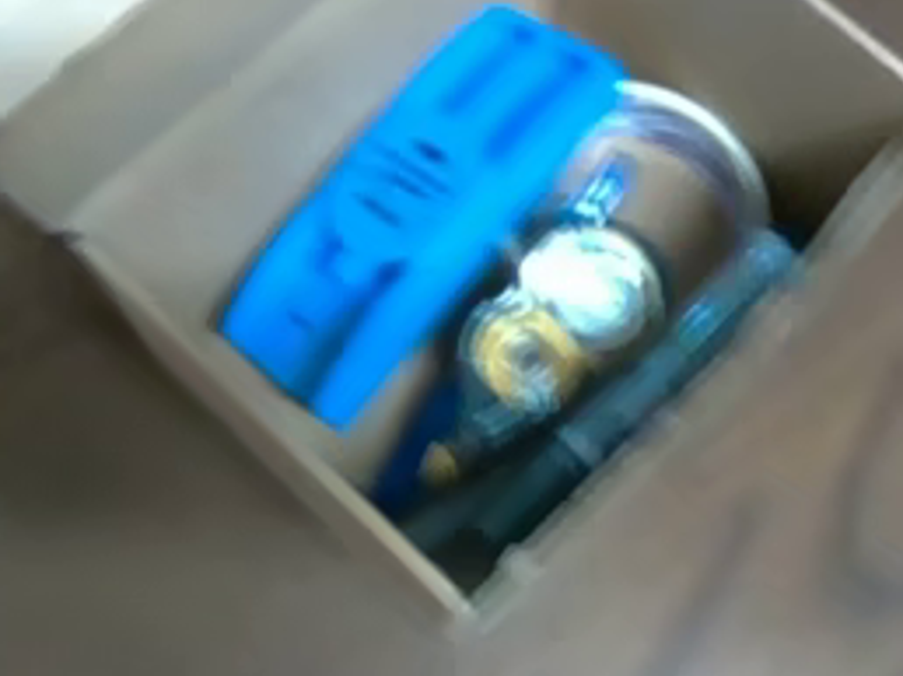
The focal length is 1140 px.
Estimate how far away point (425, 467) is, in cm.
35.9
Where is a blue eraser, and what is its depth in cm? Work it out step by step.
Position in the image: (372, 264)
Endpoints: (275, 379), (568, 35)
Span in pixels = √((568 − 275)² + (379 − 35)²) = 452 px
Physical span ≈ 14.5 cm
Distance = focal length × physical span / span in pixels = 1140 × 14.5 / 452 = 36.6 cm
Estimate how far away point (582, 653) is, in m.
0.356
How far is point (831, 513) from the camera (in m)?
0.372
